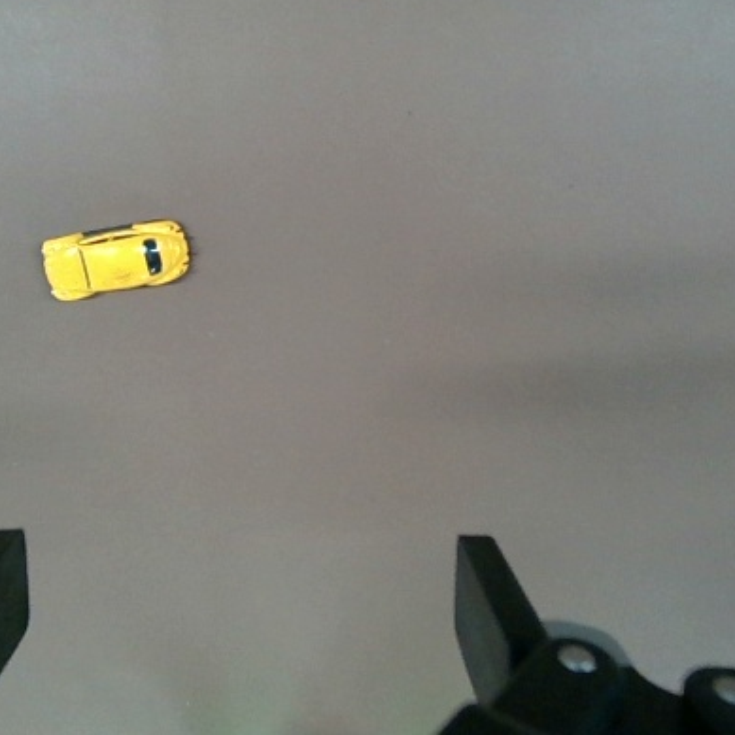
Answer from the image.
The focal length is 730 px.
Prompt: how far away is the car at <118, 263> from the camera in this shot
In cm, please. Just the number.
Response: 51.5

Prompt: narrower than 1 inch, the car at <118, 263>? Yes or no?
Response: no

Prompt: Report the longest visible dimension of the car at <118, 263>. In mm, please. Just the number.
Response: 107

